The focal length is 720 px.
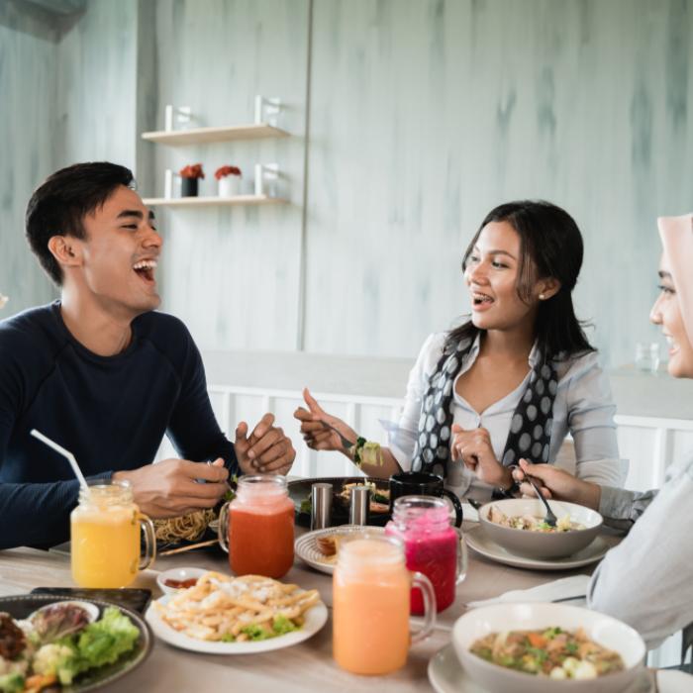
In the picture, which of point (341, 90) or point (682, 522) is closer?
point (682, 522)

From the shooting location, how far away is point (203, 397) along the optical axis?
2.02 meters

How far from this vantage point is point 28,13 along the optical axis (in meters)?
4.90

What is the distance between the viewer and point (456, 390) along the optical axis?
2111 mm

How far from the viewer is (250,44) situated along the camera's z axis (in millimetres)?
4785

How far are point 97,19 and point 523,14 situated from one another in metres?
2.90

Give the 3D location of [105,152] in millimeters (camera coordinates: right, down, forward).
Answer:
(-1683, -1351, 5016)

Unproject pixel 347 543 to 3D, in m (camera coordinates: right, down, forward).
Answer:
(0.00, 0.25, 0.92)

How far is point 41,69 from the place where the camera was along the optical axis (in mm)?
5008

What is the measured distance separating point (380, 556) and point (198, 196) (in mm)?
4306

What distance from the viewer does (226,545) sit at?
1.21 m

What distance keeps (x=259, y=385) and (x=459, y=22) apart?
2684 millimetres

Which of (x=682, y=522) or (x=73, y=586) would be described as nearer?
(x=682, y=522)

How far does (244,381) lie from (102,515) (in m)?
2.06

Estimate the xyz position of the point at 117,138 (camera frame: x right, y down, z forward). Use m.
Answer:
(-1.59, -1.45, 4.99)

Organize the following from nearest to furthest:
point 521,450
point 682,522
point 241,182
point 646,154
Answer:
point 682,522
point 521,450
point 646,154
point 241,182

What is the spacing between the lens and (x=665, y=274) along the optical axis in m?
1.26

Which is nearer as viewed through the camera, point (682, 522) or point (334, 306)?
point (682, 522)

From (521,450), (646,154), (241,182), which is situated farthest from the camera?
(241,182)

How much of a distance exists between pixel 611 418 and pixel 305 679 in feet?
4.50

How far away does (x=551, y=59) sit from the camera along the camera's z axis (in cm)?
418

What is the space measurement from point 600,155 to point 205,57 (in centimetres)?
268

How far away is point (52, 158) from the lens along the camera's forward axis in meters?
5.12
